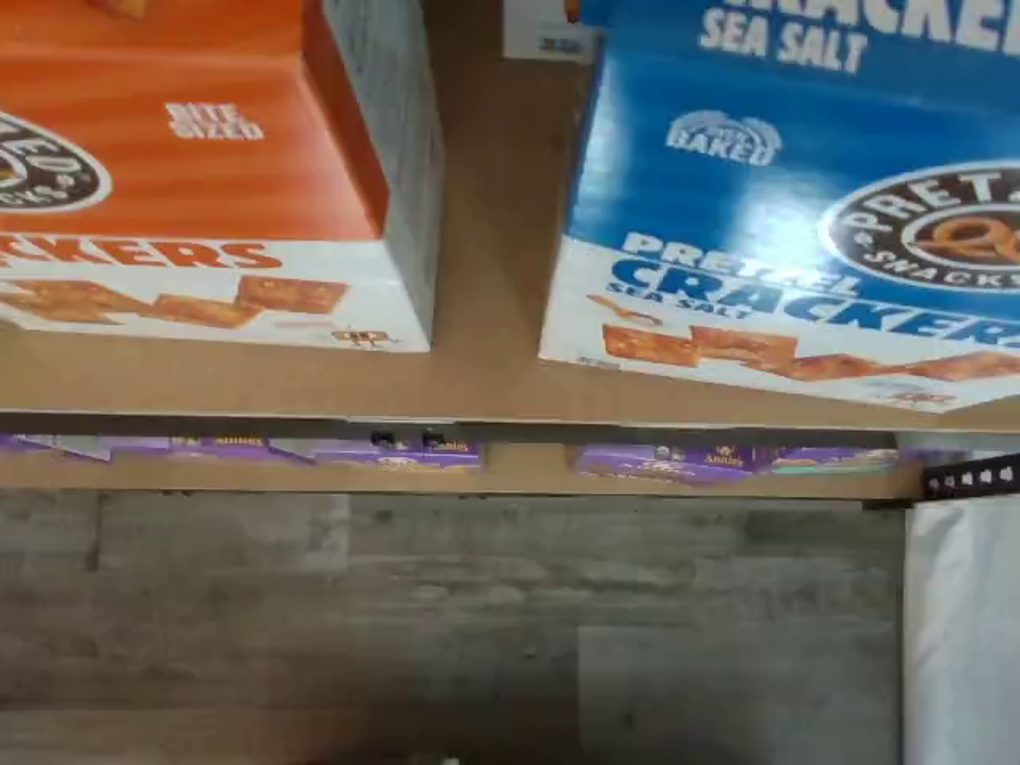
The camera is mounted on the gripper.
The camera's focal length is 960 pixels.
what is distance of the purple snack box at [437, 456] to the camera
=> 79.4 cm
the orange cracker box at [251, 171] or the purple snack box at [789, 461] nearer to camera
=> The orange cracker box
